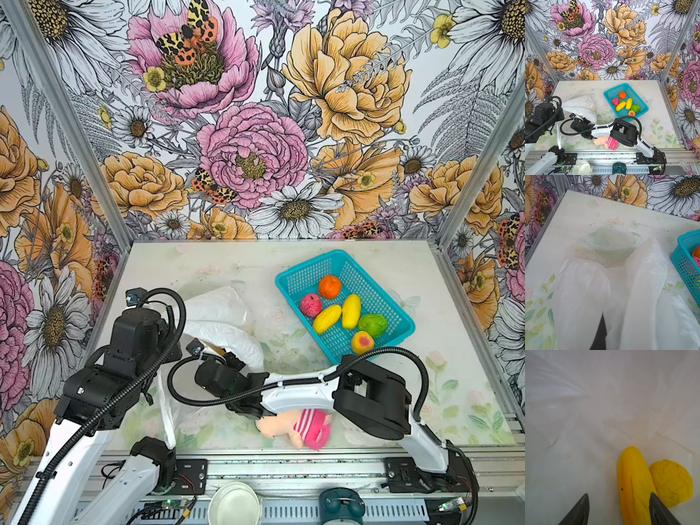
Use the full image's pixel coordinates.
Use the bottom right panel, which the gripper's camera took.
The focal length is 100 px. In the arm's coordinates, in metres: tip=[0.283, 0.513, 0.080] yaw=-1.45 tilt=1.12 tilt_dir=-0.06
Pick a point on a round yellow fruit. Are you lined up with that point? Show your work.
Round yellow fruit: at (673, 481)
Going straight down, the gripper lands at: (602, 505)
Error right in the image ≈ 0.102 m
Error up in the image ≈ 0.029 m
Image right, in the arm's axes = (cos(yaw), sin(yaw)) = (cos(-1.45), sin(-1.45)) = (0.121, -0.993)
Image up, in the arm's axes = (-sin(yaw), cos(yaw)) = (0.993, 0.121)
Move = error right × image right + error up × image up = 0.102 × (0.121, -0.993) + 0.029 × (0.993, 0.121) = (0.041, -0.098) m
New position = tip + move = (0.283, 0.513) + (0.041, -0.098) = (0.324, 0.415) m
Distance to move = √(0.041² + (-0.098)²) = 0.106 m
Lined up (within 0.02 m)? 0.106 ≥ 0.02, so no
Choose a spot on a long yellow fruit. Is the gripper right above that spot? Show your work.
Long yellow fruit: at (633, 478)
Going straight down, the gripper lands at: (602, 505)
Error right in the image ≈ 0.035 m
Error up in the image ≈ 0.029 m
Image right, in the arm's axes = (cos(yaw), sin(yaw)) = (cos(-1.45), sin(-1.45)) = (0.121, -0.993)
Image up, in the arm's axes = (-sin(yaw), cos(yaw)) = (0.993, 0.121)
Move = error right × image right + error up × image up = 0.035 × (0.121, -0.993) + 0.029 × (0.993, 0.121) = (0.033, -0.031) m
New position = tip + move = (0.283, 0.513) + (0.033, -0.031) = (0.316, 0.482) m
Distance to move = √(0.033² + (-0.031)²) = 0.045 m
Lined up (within 0.02 m)? 0.045 ≥ 0.02, so no
